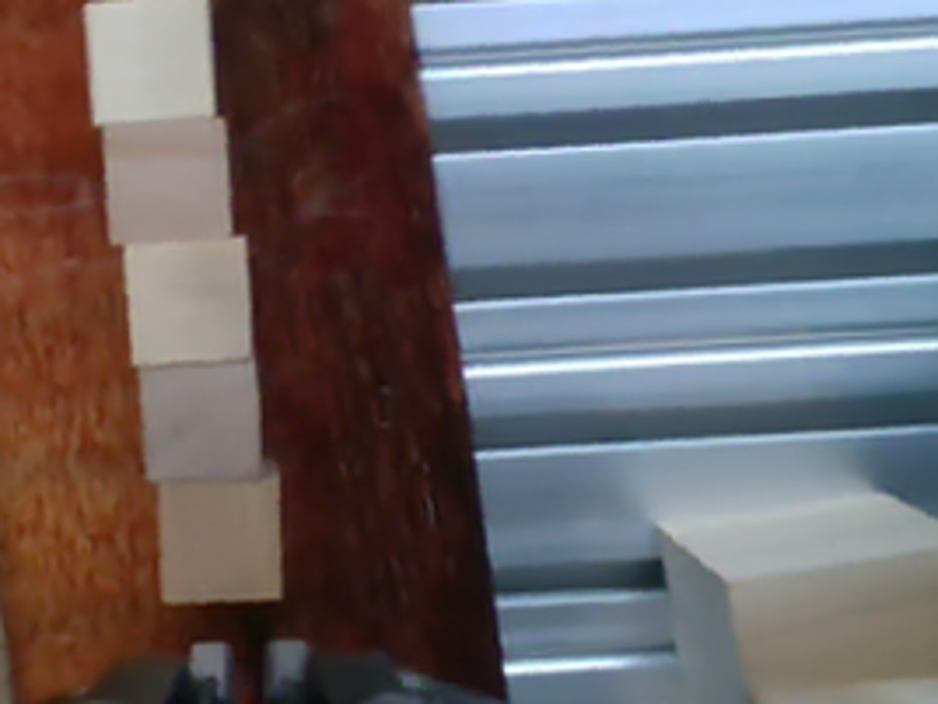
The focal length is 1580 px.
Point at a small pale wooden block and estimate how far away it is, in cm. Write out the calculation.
Pixel: (218, 516)
Opposite edges: (163, 543), (279, 538)
Apparent span = √((279 - 163)² + (543 - 538)²) = 116 px
Physical span ≈ 2.8 cm
Depth = focal length · physical span / apparent span = 1580 · 2.8 / 116 = 38.1 cm
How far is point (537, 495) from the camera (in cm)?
41.8
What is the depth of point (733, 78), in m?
0.417
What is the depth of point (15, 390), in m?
0.412
